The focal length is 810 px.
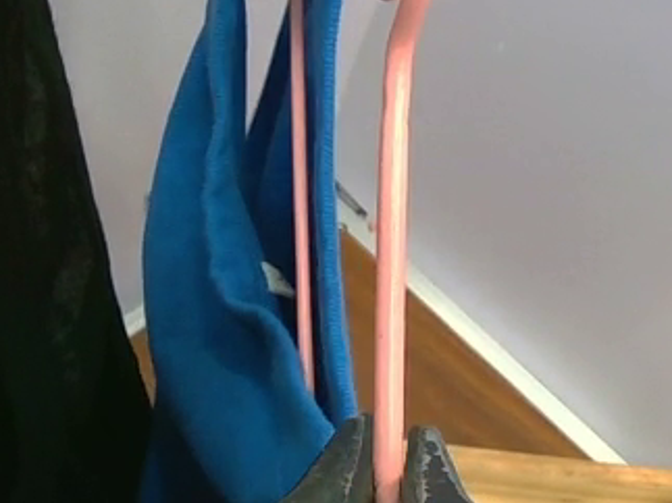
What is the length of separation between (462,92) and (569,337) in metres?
0.214

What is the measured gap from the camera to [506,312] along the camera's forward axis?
676 millimetres

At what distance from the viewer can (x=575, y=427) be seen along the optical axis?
0.661 meters

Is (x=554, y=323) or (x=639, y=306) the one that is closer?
(x=639, y=306)

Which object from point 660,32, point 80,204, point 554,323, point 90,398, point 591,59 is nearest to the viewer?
point 80,204

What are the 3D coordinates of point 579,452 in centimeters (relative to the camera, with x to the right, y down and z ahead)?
(20.1, 16.6, 64.3)

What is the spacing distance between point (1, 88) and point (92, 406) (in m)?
0.117

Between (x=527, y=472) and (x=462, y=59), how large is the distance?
0.980ft

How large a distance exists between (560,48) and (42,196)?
41.0 cm

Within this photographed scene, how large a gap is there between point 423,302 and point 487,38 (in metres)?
0.231

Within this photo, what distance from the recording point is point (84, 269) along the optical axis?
0.225 m

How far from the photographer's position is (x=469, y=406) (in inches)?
25.06

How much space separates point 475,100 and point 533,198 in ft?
0.274

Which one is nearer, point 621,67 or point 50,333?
point 50,333

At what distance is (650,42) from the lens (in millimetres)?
479

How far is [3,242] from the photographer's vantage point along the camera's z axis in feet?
0.625

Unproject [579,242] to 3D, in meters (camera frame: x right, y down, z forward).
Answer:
(0.181, -0.007, 0.588)

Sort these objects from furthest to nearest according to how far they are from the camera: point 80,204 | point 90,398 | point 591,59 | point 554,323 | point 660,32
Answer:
point 554,323, point 591,59, point 660,32, point 90,398, point 80,204

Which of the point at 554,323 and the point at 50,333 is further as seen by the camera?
the point at 554,323

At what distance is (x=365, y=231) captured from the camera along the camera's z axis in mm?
720

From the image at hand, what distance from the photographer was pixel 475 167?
0.623 m

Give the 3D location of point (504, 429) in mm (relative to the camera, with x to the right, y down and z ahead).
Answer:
(135, 143, 633)

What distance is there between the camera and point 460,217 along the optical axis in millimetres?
658
